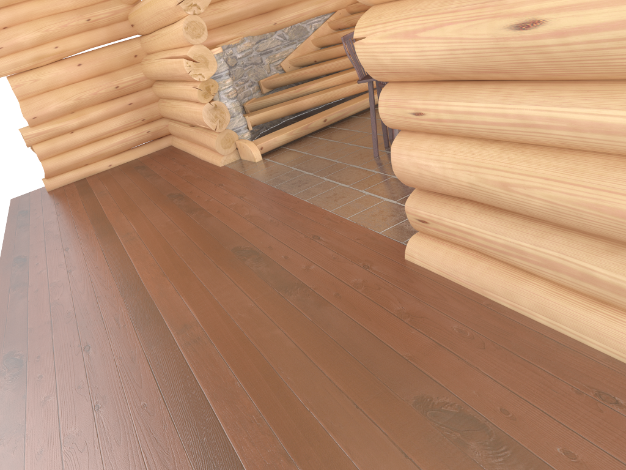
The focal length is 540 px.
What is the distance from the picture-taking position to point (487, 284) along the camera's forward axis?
3076 mm

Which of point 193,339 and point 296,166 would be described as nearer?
point 193,339

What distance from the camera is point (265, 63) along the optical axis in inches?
351

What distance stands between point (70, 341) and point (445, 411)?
115 inches

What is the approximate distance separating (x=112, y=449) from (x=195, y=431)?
47 centimetres

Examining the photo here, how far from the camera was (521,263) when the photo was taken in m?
2.85

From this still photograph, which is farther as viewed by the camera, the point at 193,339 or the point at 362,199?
the point at 362,199

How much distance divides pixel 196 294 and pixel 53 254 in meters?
2.83

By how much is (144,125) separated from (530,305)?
873cm

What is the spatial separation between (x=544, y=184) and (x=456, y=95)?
2.24 feet

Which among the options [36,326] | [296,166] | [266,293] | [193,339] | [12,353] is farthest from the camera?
[296,166]

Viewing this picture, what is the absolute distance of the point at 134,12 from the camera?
8.73 metres

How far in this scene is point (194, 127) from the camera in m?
8.64

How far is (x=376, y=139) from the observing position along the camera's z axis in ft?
19.6

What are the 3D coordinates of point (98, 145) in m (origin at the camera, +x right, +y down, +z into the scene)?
(-3.85, -1.59, 9.71)

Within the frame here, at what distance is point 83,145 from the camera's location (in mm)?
9665

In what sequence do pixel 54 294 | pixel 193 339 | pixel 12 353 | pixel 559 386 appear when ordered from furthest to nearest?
1. pixel 54 294
2. pixel 12 353
3. pixel 193 339
4. pixel 559 386

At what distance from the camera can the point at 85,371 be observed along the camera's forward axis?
3.60m

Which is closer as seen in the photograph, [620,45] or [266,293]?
[620,45]

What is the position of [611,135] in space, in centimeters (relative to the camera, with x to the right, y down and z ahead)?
(114, -38, 206)

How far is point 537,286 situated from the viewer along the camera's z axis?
280 cm

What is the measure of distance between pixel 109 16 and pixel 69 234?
4496 mm

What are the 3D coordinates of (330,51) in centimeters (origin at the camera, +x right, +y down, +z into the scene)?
(28, -296, 876)
